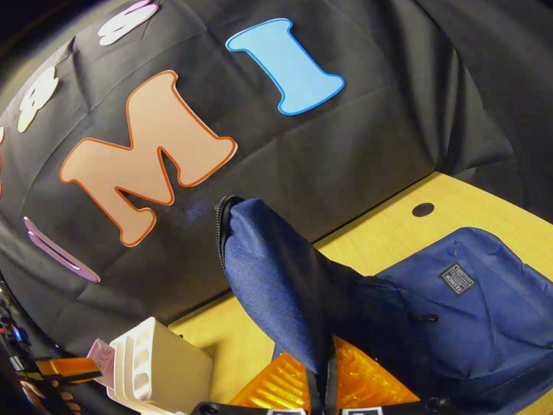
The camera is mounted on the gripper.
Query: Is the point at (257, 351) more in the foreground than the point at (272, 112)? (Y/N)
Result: Y.
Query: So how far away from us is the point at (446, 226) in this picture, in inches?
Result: 15.3in.
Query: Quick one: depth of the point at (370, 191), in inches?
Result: 20.9in.
